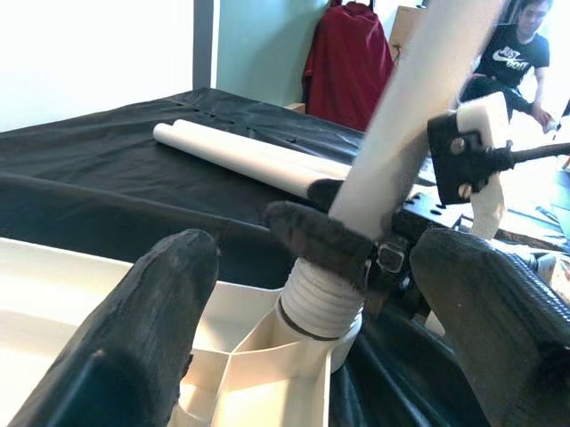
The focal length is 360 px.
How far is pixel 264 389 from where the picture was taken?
0.213 metres

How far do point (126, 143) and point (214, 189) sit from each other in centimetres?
14.0

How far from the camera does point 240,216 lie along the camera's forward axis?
36.7cm

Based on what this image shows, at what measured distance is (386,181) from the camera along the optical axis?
0.628 feet

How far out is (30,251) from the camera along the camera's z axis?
0.238 metres

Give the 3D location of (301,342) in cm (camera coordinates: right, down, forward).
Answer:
(0.7, 7.8, 21.8)

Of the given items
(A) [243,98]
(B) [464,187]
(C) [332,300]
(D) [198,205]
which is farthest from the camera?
(A) [243,98]

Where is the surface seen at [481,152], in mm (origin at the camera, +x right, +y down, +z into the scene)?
(85, -27, 161)

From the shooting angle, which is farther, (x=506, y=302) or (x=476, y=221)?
(x=476, y=221)

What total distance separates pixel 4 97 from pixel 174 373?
1.712ft

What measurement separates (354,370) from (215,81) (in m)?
0.787

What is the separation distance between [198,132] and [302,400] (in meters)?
0.359

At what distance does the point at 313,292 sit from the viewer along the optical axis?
0.213 meters

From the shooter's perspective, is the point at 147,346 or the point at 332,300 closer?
the point at 147,346

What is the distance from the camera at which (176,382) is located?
74 millimetres

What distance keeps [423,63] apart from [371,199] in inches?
2.84

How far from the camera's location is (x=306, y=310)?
0.715 feet

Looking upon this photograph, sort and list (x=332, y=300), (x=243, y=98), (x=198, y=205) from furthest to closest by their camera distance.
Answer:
(x=243, y=98), (x=198, y=205), (x=332, y=300)

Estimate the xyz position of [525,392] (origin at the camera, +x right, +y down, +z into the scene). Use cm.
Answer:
(4.1, 3.1, 6.2)

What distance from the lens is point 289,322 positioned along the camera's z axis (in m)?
0.226

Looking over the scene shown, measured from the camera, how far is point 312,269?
0.697 feet

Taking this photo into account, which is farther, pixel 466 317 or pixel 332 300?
pixel 332 300

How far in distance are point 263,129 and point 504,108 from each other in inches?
18.94
